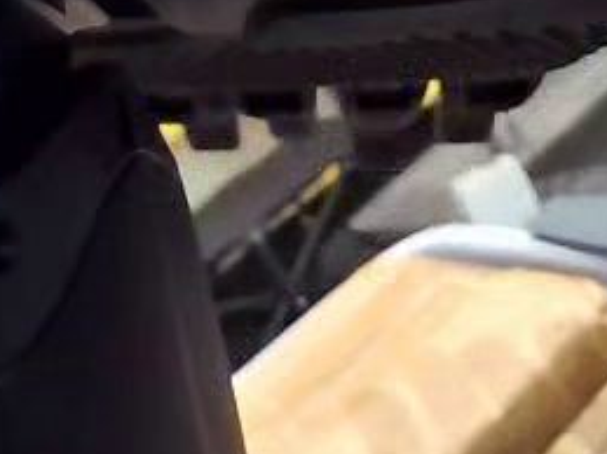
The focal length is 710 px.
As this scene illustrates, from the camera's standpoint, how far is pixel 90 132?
57 mm

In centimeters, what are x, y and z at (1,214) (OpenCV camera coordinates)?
(-2.1, -0.1, 4.8)

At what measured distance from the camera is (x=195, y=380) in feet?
0.221

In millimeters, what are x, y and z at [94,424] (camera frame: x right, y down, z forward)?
(-16, 15, 55)

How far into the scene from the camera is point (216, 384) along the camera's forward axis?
0.236 feet

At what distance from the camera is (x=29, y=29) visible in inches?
2.18

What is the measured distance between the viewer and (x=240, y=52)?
6.9 cm

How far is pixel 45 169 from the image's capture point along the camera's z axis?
0.052 metres

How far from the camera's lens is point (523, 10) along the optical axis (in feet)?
0.206

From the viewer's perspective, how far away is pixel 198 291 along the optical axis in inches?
2.79

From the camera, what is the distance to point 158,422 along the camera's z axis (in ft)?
0.201
